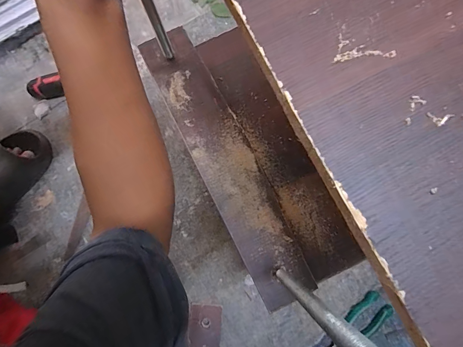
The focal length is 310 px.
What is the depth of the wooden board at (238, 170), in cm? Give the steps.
Edges: (152, 39), (286, 306)
Actual size ≈ 38.8 cm
Size in pixels = √((286 - 152)² + (306 - 39)²) = 299 px
Distance from the camera = focal length × actual size / size in pixels = 310 × 38.8 / 299 = 40.2 cm
